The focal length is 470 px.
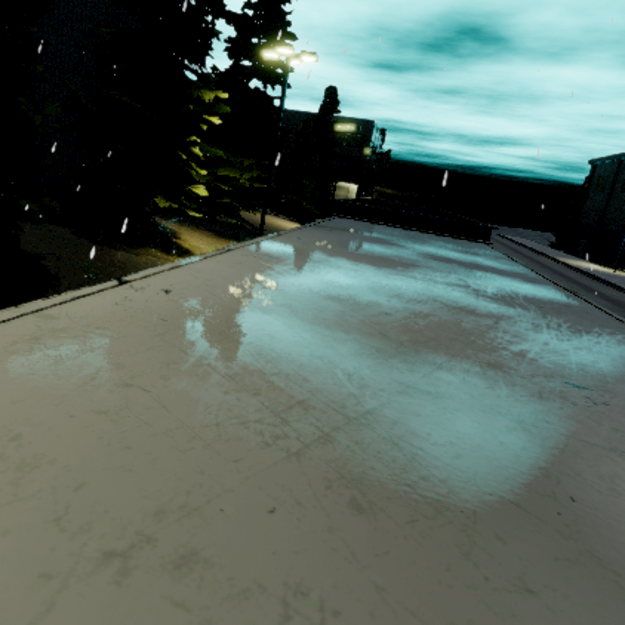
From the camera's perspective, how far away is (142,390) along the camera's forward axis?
102 centimetres

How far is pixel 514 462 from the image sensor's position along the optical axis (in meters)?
1.08

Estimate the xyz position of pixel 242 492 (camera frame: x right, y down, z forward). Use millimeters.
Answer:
(-118, 291, 781)

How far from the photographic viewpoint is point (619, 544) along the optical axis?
0.89 meters

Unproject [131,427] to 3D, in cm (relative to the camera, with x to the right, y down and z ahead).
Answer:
(-35, 22, 88)

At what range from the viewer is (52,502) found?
0.66m

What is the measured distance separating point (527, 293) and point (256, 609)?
3.28 metres

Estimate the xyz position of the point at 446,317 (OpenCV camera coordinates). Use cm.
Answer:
(60, 2, 228)

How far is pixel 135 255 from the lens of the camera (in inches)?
698

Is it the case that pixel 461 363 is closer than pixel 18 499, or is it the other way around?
pixel 18 499

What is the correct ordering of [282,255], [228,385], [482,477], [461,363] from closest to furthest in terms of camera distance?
1. [482,477]
2. [228,385]
3. [461,363]
4. [282,255]

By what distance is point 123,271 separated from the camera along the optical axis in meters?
15.7

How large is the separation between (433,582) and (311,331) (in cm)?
104

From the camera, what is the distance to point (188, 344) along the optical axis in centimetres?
133

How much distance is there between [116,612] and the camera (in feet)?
1.75

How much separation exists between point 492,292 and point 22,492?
3034 mm

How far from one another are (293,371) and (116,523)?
2.30 ft

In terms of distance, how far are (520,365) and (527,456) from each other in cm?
72

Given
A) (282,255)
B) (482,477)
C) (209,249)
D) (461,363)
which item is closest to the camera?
(482,477)

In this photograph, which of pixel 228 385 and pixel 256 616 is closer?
pixel 256 616

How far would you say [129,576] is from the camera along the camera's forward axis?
0.58m

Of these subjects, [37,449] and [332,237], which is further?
[332,237]

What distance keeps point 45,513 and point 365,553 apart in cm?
46
